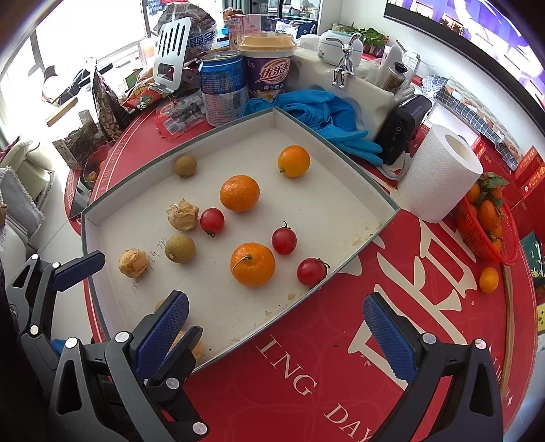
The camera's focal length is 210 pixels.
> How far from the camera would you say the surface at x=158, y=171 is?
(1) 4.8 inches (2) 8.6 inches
2
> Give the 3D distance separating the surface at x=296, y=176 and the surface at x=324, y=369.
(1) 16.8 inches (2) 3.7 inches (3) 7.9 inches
3
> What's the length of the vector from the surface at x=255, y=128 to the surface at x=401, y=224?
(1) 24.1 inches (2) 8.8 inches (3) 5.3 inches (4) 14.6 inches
2
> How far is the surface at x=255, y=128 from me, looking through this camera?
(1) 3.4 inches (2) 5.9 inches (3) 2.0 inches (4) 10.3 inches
4
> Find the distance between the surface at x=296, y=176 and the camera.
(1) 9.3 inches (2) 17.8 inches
1
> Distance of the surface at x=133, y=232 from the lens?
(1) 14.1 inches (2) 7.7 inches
2
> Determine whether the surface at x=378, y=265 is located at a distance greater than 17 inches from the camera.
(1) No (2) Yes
1
